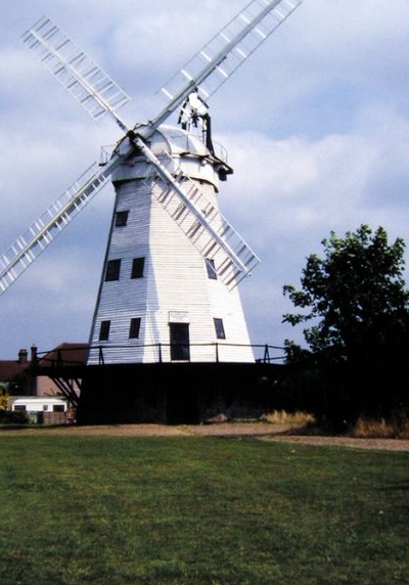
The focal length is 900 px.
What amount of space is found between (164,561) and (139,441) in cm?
1706

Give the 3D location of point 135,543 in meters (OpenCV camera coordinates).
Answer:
(-0.72, 2.61, 9.29)

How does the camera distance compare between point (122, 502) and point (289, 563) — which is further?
point (122, 502)

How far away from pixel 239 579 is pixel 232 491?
6.09 metres

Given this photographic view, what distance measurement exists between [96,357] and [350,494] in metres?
25.5

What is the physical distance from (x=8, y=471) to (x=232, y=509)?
5.21 metres

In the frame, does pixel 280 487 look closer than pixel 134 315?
Yes

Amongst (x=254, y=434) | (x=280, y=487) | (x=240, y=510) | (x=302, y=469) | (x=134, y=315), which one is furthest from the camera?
(x=134, y=315)

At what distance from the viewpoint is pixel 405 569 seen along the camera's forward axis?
8203 mm

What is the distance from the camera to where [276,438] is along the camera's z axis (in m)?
27.8

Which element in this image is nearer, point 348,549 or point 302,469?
point 348,549

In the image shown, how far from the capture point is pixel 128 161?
131 ft

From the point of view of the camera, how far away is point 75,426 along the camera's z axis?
36612 millimetres

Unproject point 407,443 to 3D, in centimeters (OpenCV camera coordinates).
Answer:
(550, 409, 2440)

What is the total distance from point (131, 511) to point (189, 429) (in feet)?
73.7

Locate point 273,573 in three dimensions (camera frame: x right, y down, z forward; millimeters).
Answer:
(618, 2514, 8022)

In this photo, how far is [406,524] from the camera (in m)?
10.7

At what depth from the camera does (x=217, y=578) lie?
25.6ft

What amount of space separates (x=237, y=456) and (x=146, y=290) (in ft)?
58.4

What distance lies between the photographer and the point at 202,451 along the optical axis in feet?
70.7

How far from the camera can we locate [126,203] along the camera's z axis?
39709mm

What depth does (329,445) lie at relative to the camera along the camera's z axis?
943 inches

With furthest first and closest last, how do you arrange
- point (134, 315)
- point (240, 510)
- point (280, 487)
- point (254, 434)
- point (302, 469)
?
point (134, 315) → point (254, 434) → point (302, 469) → point (280, 487) → point (240, 510)
